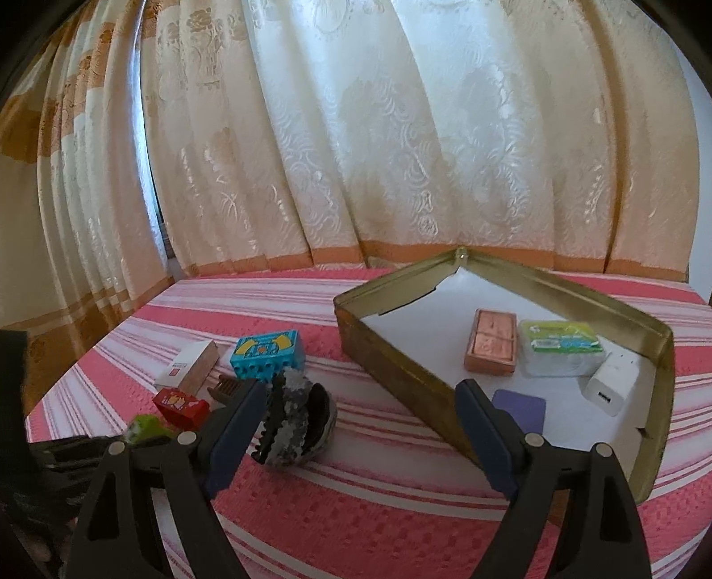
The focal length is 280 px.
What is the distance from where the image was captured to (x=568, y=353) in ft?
0.534

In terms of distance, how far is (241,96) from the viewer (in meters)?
0.335

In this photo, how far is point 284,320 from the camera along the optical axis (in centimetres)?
34.1

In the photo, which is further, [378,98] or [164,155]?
[164,155]

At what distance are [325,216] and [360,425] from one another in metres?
0.318

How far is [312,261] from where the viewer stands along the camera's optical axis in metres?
0.479

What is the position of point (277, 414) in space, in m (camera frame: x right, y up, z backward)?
(-0.050, -0.079, -0.158)

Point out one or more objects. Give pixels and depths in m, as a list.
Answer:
- hair clip (296, 417): 0.157 m

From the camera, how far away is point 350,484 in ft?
0.458

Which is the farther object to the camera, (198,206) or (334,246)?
(198,206)

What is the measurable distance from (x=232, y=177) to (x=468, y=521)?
56.3 cm

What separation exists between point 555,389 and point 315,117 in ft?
1.477

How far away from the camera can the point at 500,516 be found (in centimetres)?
9.9

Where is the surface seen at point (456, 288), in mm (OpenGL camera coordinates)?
(125, 2, -326)

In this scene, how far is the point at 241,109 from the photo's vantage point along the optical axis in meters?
0.347

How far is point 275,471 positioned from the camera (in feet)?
0.500

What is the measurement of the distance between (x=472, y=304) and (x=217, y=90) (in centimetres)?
54.1

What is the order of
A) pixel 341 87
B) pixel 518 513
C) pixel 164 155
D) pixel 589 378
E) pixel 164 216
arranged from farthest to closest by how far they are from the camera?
pixel 164 216
pixel 164 155
pixel 341 87
pixel 589 378
pixel 518 513
